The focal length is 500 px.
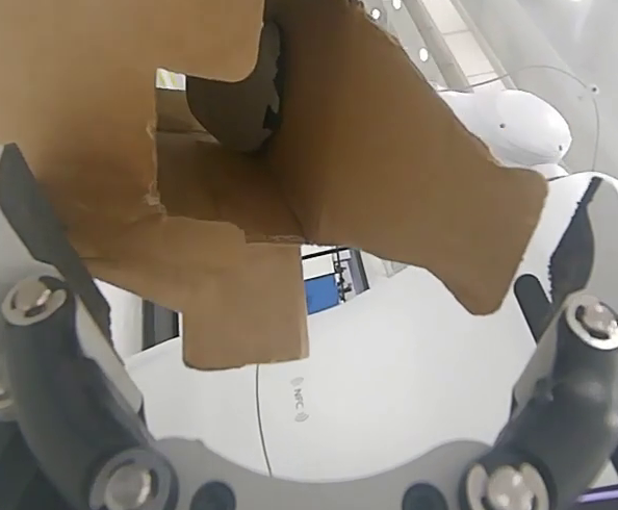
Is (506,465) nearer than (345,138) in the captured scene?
Yes

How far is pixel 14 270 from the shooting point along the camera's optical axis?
0.09 meters

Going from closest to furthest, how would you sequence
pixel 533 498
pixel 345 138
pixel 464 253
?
pixel 533 498 → pixel 464 253 → pixel 345 138

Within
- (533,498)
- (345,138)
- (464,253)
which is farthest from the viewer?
(345,138)

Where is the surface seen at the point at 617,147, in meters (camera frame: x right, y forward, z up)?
(2.859, 4.374, 0.964)

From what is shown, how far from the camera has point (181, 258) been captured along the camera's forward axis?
5.54 inches

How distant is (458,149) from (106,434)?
0.254 feet

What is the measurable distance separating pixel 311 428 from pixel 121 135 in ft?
1.30

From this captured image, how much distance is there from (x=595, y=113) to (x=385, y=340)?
16.170 ft

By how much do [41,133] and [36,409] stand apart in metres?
0.07

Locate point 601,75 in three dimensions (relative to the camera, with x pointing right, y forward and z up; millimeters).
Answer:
(2717, 4259, 1621)

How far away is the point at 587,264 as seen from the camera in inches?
3.78

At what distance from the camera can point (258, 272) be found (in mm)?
153

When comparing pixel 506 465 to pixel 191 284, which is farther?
pixel 191 284

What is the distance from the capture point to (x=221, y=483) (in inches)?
2.56

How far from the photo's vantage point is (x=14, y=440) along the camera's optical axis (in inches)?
3.03

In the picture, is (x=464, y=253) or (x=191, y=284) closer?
(x=464, y=253)

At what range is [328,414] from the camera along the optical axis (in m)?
0.47

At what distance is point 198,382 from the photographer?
533mm

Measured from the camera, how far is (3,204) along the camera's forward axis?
92mm

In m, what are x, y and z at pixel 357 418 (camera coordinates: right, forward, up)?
(0.042, 0.457, -0.138)

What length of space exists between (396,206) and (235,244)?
0.05 m
